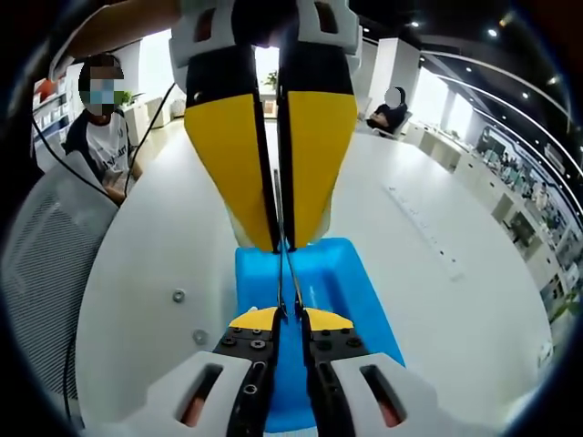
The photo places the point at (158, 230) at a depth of 24.0 centimeters.
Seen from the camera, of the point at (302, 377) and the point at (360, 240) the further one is the point at (360, 240).
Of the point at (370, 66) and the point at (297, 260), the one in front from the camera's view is the point at (297, 260).
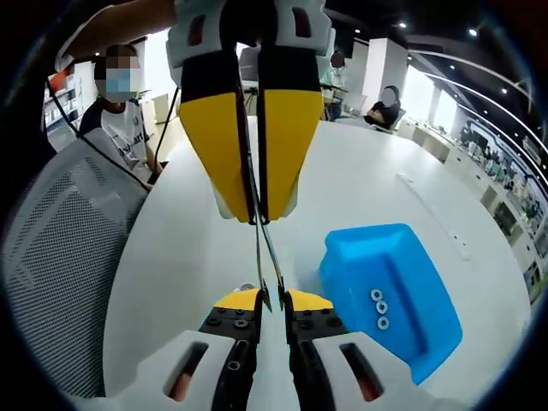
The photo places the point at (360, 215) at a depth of 26.7 centimeters.
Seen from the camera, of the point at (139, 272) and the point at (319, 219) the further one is the point at (319, 219).
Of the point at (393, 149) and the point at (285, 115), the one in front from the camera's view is the point at (285, 115).
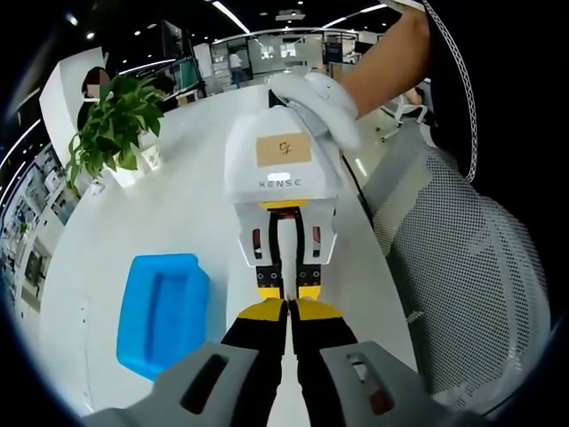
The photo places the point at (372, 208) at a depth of 31.2 centimeters.
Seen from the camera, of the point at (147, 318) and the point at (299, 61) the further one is the point at (299, 61).
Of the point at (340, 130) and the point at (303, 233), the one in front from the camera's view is the point at (340, 130).
